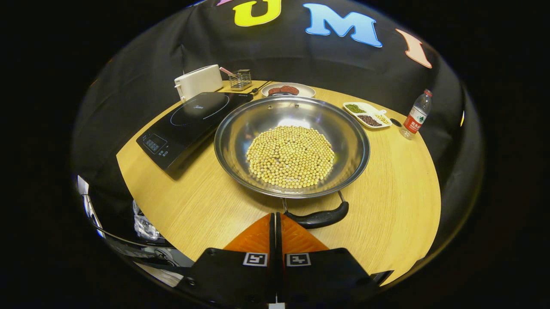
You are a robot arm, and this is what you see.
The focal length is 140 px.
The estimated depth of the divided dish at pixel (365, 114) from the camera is thirty-eight centimetres.
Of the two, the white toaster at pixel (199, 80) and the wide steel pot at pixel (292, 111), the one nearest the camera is the wide steel pot.
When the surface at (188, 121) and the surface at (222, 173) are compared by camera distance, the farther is the surface at (188, 121).
